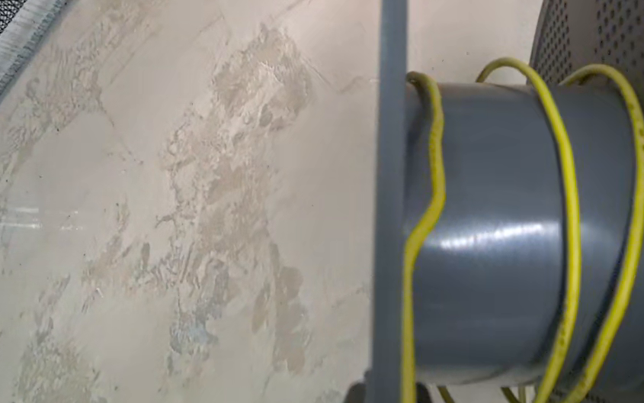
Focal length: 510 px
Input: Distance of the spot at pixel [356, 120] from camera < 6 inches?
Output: No.
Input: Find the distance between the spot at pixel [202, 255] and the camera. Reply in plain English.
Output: Looking through the camera, the spot at pixel [202, 255] is about 15.2 inches away.
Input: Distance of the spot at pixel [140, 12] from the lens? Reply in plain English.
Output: From the viewpoint of this photo, the spot at pixel [140, 12] is 18.3 inches away.
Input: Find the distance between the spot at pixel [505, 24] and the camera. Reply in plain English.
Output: The depth of the spot at pixel [505, 24] is 10.5 inches.
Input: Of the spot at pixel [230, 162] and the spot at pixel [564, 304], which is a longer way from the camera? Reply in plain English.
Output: As for the spot at pixel [230, 162] and the spot at pixel [564, 304], the farther away is the spot at pixel [230, 162].
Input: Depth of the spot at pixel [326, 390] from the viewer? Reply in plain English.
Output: From the lens, the spot at pixel [326, 390] is about 12.4 inches away.
